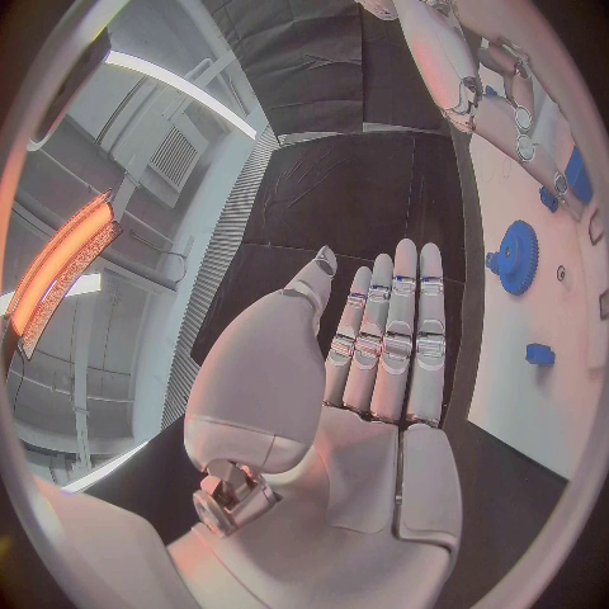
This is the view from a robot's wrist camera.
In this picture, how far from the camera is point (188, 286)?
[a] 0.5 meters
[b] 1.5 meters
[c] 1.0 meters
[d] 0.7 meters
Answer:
b
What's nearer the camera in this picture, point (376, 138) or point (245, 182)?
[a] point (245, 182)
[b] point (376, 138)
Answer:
b
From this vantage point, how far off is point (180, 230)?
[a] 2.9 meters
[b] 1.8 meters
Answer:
b
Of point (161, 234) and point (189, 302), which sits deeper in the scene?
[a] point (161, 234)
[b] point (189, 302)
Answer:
a
